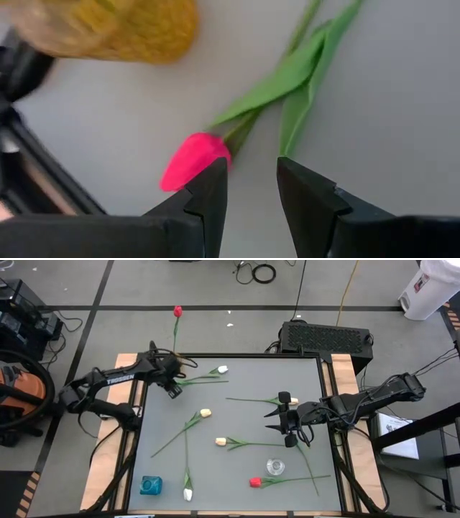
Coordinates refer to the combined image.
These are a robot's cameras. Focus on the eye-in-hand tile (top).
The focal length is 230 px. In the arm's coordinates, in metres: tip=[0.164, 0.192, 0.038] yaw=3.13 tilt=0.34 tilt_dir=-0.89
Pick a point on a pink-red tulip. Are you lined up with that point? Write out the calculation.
Pink-red tulip: pixel (194, 159)
Going straight down, the gripper lands at: (263, 154)
Error right in the picture ~ -0.040 m
Error up in the picture ~ -0.001 m
Picture right, in the arm's axes = (cos(yaw), sin(yaw)) = (cos(3.13), sin(3.13)) = (-1.000, 0.012)
Picture up, in the arm's axes = (-sin(yaw), cos(yaw)) = (-0.012, -1.000)
Move = error right * picture right + error up * picture up = -0.040 * (-1.000, 0.012) + (-0.001) * (-0.012, -1.000) = (0.040, 0.001) m
Target = tip + move = (0.164, 0.192) + (0.040, 0.001) = (0.204, 0.193) m
Distance to move = sqrt(0.040**2 + 0.001**2) = 0.040 m
Lined up (within 0.02 m)? 0.040 >= 0.02, so no
